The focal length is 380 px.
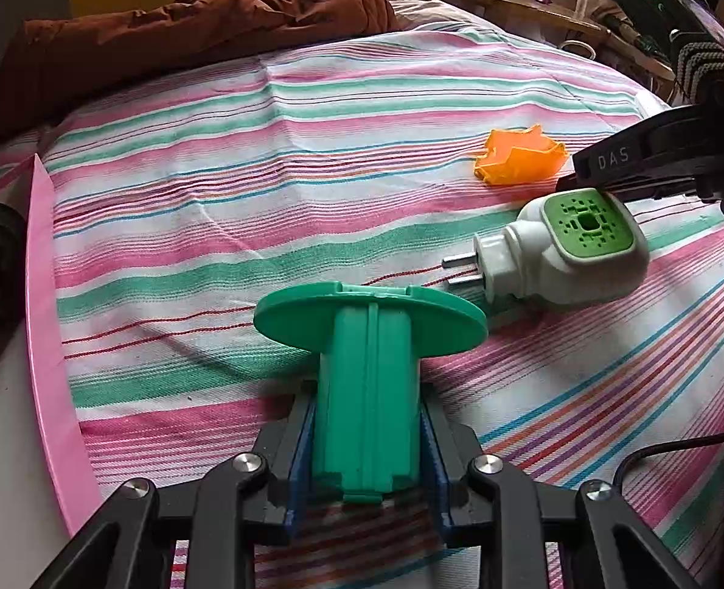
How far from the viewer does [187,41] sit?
255 mm

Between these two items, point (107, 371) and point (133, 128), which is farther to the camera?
point (133, 128)

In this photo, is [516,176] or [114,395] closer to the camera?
[114,395]

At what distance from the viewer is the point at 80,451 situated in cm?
9.4

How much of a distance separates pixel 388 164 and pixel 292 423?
0.521ft

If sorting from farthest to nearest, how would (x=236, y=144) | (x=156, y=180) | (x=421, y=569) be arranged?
(x=236, y=144) → (x=156, y=180) → (x=421, y=569)

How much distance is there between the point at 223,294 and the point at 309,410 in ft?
0.224

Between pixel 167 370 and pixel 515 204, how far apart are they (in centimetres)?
18.8

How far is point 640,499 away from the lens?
0.319 ft

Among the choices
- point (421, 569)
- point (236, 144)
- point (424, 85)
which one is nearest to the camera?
point (421, 569)

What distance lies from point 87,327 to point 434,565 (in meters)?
0.156

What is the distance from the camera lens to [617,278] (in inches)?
4.71

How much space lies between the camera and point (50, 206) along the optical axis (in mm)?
160

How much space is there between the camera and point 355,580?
0.085 m

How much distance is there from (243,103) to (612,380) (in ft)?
0.934

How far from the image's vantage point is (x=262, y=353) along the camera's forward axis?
0.421 ft

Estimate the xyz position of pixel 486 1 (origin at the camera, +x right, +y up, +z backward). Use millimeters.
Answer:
(283, 672, -631)

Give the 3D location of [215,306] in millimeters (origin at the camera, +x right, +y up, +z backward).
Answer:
(-57, -5, -139)

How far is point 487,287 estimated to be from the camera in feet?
0.466

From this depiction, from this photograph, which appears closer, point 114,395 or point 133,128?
point 114,395

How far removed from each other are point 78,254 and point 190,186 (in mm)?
71

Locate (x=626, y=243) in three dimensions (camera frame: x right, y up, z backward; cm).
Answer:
(10.3, 2.0, -11.9)

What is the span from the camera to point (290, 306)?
0.104 metres
